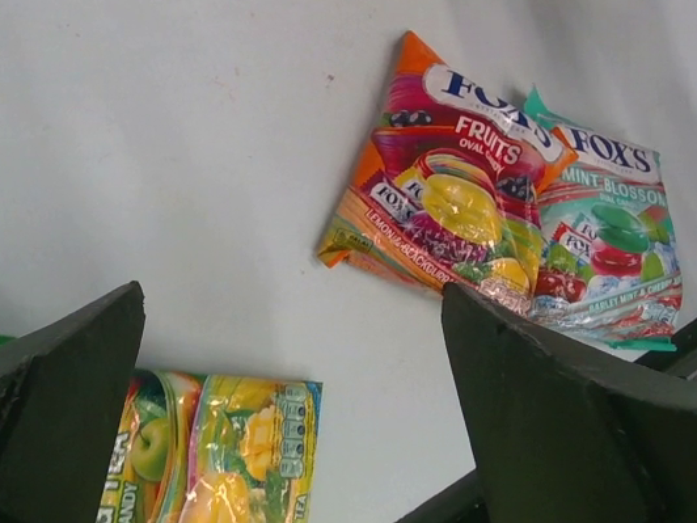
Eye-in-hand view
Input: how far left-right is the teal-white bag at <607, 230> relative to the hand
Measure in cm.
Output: 20.4 to the right
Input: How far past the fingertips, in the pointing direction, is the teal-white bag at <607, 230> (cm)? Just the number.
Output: 12.9
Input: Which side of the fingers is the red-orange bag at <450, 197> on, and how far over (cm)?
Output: 8.6 to the right
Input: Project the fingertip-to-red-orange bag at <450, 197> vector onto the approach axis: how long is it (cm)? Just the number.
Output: 11.2
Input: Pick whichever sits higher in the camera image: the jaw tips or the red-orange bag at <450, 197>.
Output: the red-orange bag at <450, 197>
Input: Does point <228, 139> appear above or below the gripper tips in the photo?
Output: above
